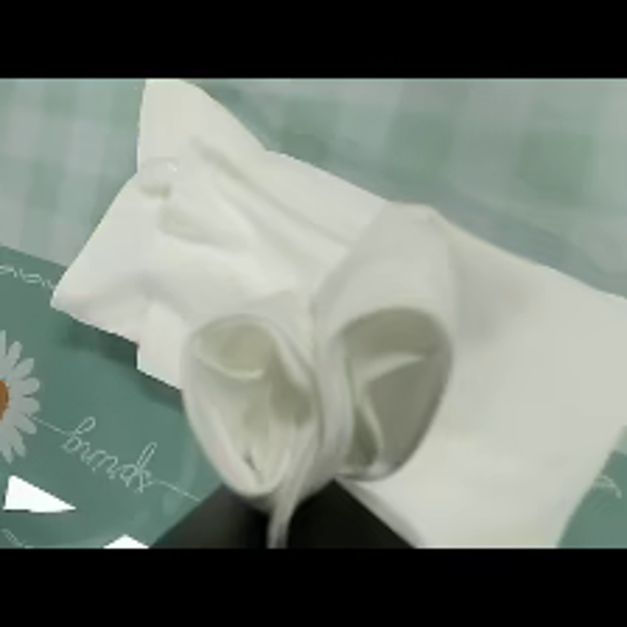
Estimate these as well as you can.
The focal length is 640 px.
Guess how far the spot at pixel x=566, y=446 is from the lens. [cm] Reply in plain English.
The camera sees the spot at pixel x=566, y=446 at a depth of 34.4 centimeters.
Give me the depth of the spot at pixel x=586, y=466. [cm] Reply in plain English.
The z-distance from the camera to the spot at pixel x=586, y=466 is 34.1 centimeters.
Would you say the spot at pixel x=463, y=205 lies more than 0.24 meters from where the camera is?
Yes.
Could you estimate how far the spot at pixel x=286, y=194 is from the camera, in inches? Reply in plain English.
The z-distance from the camera to the spot at pixel x=286, y=194 is 16.2 inches.
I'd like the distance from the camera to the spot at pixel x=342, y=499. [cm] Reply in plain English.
The spot at pixel x=342, y=499 sits 15.5 centimeters from the camera.
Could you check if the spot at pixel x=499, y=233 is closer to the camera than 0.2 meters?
No.
